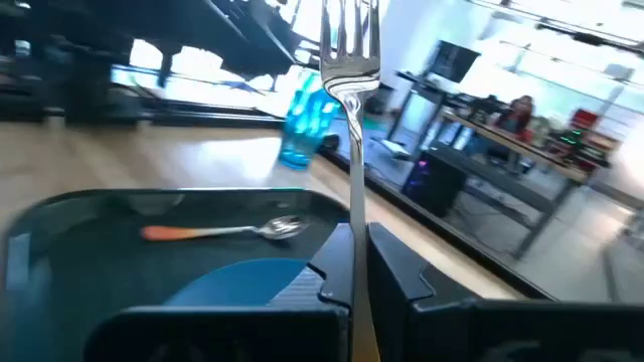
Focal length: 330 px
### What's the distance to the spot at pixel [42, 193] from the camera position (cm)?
30.6 cm

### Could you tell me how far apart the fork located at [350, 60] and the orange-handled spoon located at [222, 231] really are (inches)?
10.2 in

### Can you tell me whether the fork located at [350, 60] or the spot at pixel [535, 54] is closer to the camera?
the fork located at [350, 60]

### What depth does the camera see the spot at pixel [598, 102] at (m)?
3.940 m

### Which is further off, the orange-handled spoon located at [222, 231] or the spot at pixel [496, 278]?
the spot at pixel [496, 278]

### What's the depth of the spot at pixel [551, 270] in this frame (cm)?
301.6 cm

